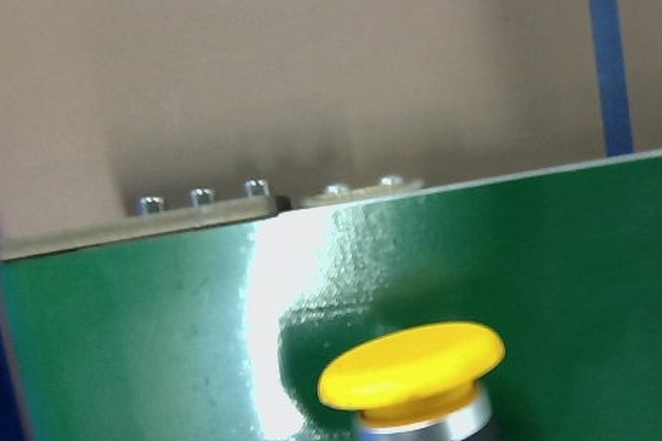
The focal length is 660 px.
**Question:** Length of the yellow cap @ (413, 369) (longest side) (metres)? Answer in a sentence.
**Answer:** The longest visible dimension of the yellow cap @ (413, 369) is 0.042 metres.

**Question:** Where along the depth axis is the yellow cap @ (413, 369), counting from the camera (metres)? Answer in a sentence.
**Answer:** Looking through the camera, the yellow cap @ (413, 369) is about 0.141 metres away.

